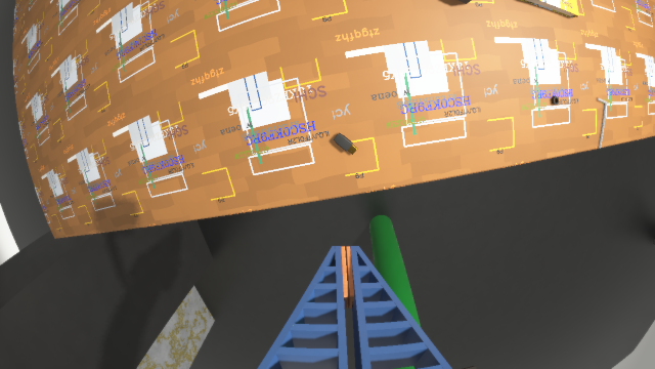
Query: how far apart the point at (249, 148) and the plug near (345, 144)
Measure in centimetres.
Result: roughly 10.2 centimeters
Query: I want to know how far the point at (477, 152) is from the hex key near (603, 121). Measure in centimetres.
Result: It comes to 23.0 centimeters.
Query: Estimate the distance from the camera to the hex key near (603, 121). Measure in centimetres.
Result: Close to 21.0 centimeters.
Query: I'd like to know the distance between the point at (611, 134) and the point at (550, 289). Measure in centimetres.
Result: Best guess: 143.5 centimeters.
Query: Say the depth of the plug near (345, 144). Measure in centimetres.
Result: Close to 25.2 centimeters.
Query: i need the depth for the point at (550, 289)
Measure in centimetres.
Result: Around 107.6 centimeters.
